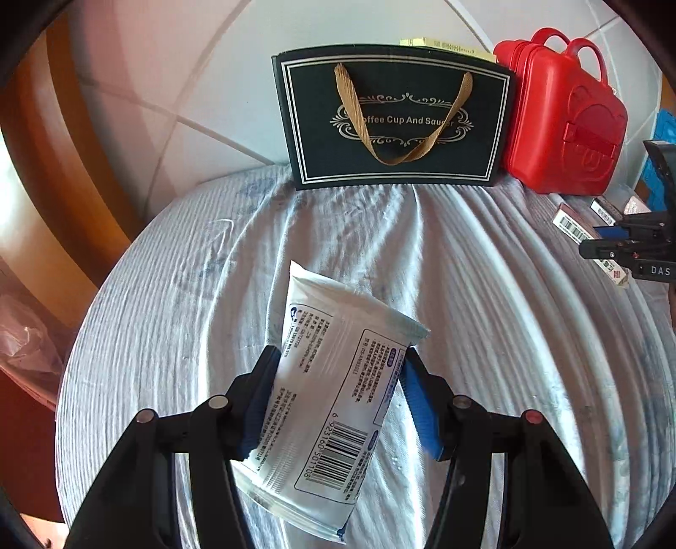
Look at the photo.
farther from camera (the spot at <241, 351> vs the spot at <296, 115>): the spot at <296, 115>
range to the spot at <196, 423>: 0.06 m
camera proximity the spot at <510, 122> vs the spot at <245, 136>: the spot at <510, 122>
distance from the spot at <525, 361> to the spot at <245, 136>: 0.44 m
